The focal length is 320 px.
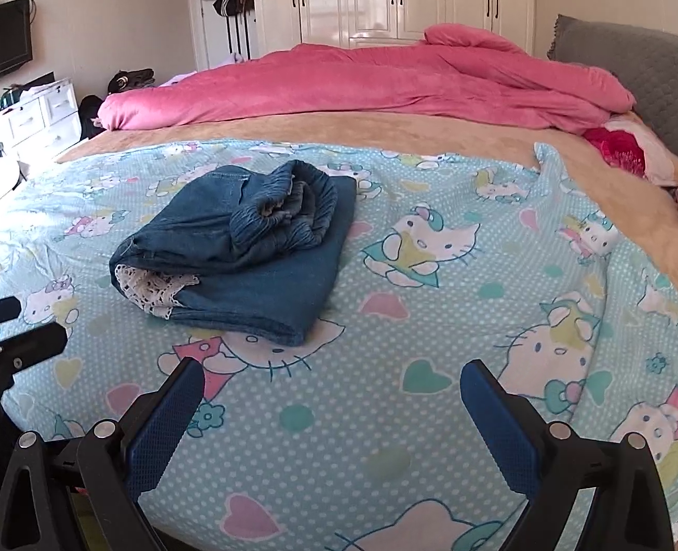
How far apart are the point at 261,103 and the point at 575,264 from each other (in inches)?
30.01

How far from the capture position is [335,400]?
16.9cm

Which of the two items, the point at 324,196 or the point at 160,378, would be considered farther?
the point at 324,196

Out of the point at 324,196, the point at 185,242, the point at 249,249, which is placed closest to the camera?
the point at 185,242

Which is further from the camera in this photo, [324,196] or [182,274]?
[324,196]

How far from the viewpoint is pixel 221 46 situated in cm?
268.0

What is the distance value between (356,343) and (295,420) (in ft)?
0.208

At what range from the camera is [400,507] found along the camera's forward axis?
0.411ft

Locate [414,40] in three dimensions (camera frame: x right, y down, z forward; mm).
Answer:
(627, -1925, 2038)

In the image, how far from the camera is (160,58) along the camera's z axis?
2.186 meters

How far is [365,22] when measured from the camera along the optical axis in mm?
1995

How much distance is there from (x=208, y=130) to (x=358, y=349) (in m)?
0.687

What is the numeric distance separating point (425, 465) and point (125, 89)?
2.804m

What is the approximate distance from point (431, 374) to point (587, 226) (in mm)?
323

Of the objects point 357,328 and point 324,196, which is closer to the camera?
point 357,328

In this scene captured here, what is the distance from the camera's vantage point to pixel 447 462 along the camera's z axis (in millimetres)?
138

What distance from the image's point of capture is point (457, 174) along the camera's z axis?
40.7 centimetres

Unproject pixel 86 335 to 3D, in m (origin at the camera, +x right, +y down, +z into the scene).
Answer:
(-0.217, 0.052, 0.208)

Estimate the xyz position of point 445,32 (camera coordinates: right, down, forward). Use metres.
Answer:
(0.366, -0.818, 0.801)

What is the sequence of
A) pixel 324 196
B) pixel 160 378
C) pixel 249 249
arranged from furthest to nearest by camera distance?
pixel 324 196 > pixel 249 249 > pixel 160 378

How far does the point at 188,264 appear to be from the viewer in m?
0.219

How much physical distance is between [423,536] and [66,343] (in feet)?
0.695

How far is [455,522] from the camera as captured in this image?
11.6 cm
